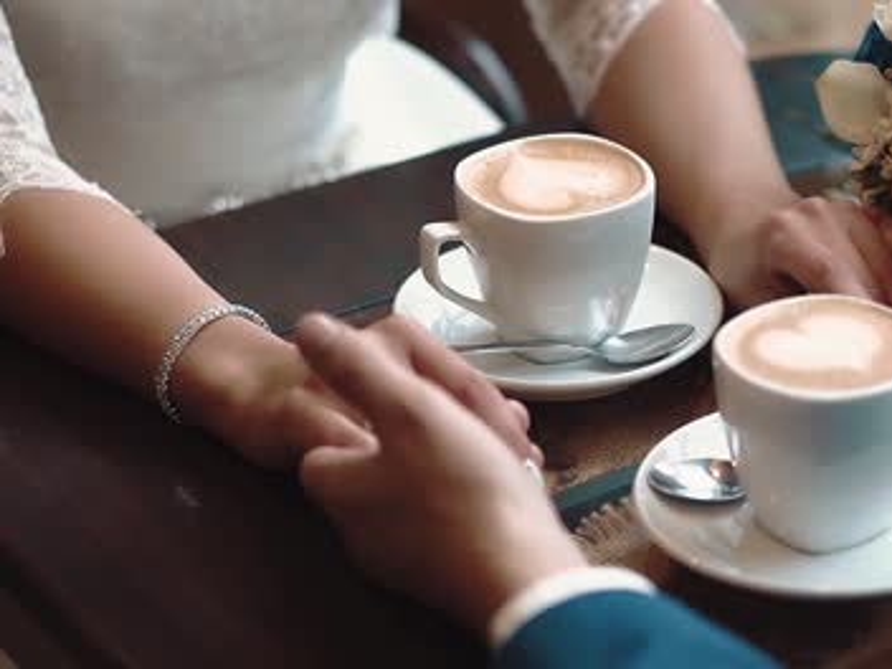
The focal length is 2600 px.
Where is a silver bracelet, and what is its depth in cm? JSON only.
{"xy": [186, 340], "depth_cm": 115.0}
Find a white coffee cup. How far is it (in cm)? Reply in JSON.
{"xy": [829, 411], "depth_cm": 96.6}
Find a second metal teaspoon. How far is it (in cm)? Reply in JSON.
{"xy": [726, 470], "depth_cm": 105.7}
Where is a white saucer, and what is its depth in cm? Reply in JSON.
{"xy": [860, 571], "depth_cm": 100.1}
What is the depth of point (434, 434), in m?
0.971
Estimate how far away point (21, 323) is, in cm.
120.1
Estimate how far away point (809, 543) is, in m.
1.010
